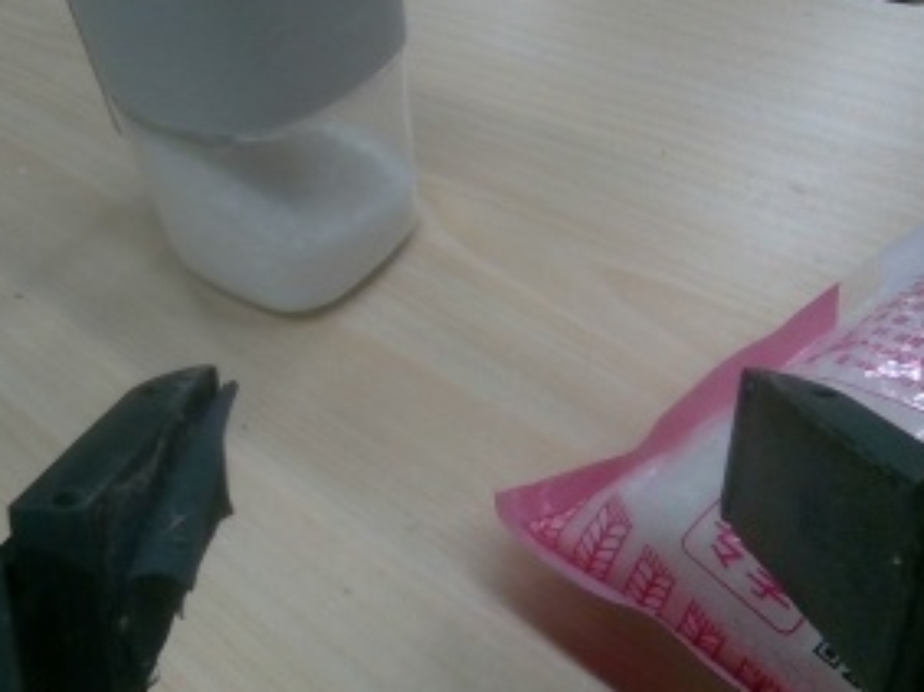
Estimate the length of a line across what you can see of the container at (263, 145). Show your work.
Real size ≈ 8.3 cm
Edges: (126, 139), (411, 139)
Apparent size = 411 - 126 = 285 px
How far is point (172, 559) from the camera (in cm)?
7.4
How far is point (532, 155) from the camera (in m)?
0.27
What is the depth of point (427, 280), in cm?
23.4
